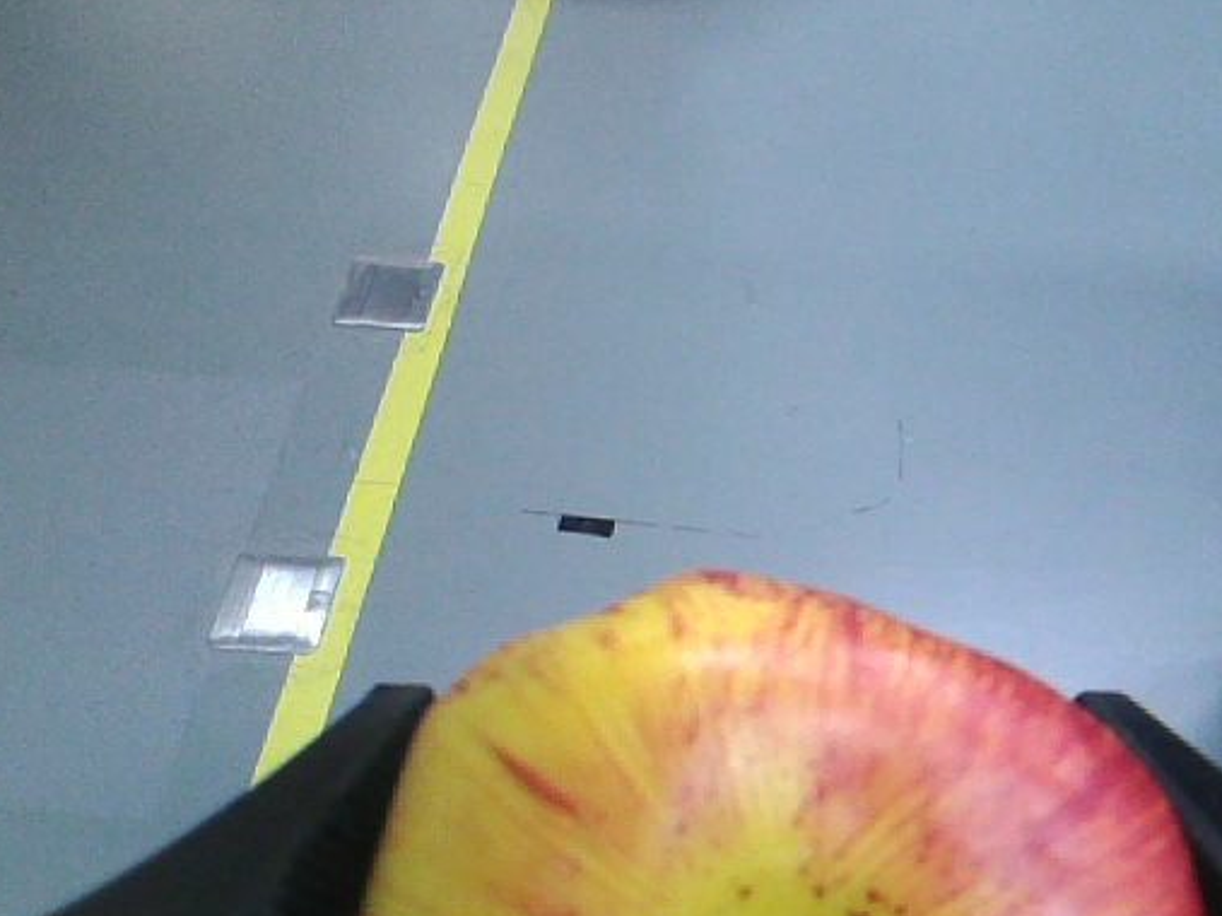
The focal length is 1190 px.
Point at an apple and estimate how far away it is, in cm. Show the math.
Location: (736, 835)
Edges: (386, 832), (1179, 832)
Apparent size = 1179 − 386 = 793 px
Actual size ≈ 6.7 cm
Depth = focal length × actual size ÷ apparent size = 1190 × 6.7 ÷ 793 = 10.1 cm
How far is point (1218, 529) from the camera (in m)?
1.32
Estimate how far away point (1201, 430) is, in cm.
139.6
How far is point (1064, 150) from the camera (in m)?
1.66
